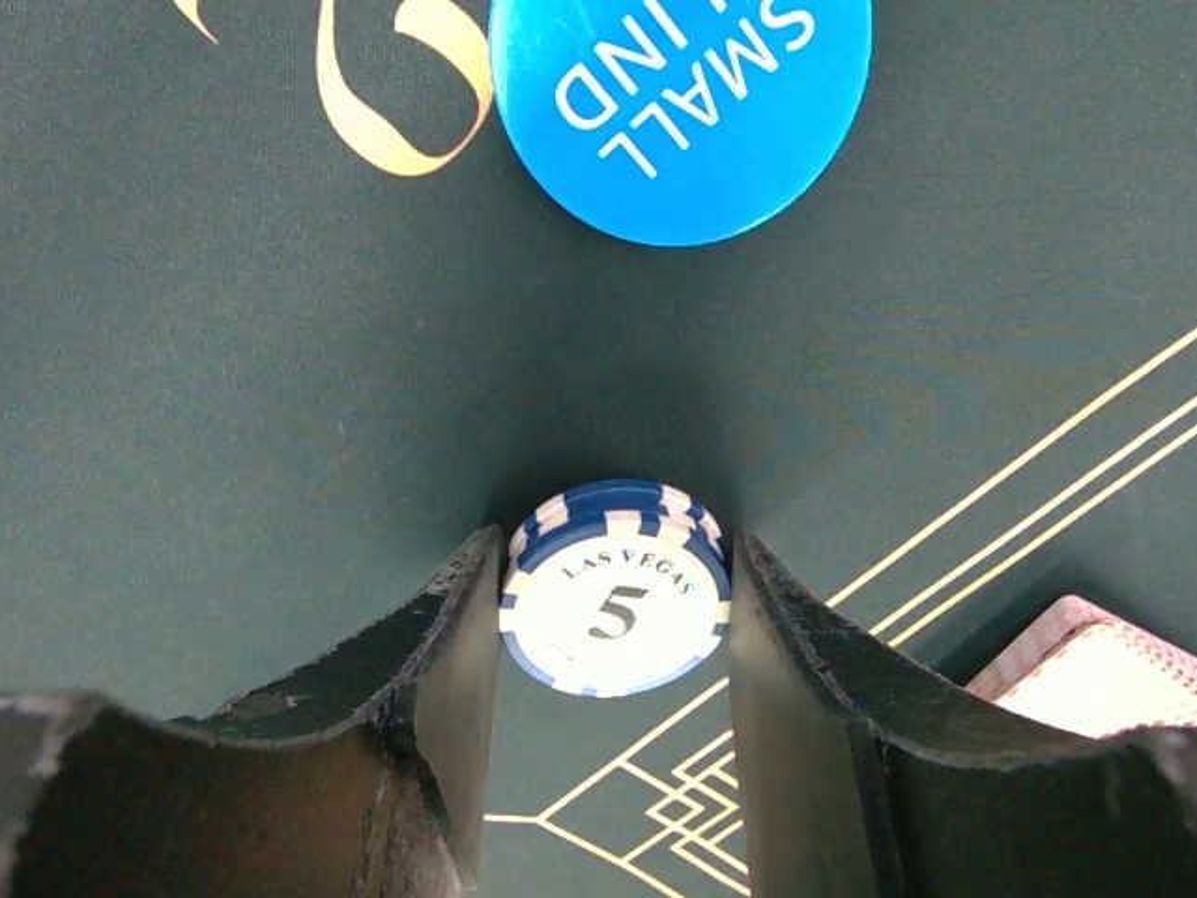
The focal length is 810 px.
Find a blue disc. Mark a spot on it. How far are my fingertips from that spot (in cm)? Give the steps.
Where the fingertips would meet: pixel (618, 551), depth ≈ 14.9 cm
Blue disc: pixel (674, 101), depth ≈ 10.8 cm
Ahead = object depth − fingertip depth = 10.8 − 14.9 = -4.1 cm
Right of the fingertips ≈ 0.8 cm
Down from the fingertips ≈ -6.5 cm
Straight-line distance = √(ahead² + right² + down²) = √((-4.1)² + 0.8² + (-6.5)²) = 7.7 cm
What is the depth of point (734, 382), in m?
0.136
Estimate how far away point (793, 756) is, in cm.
9.6
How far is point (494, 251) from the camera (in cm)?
12.3
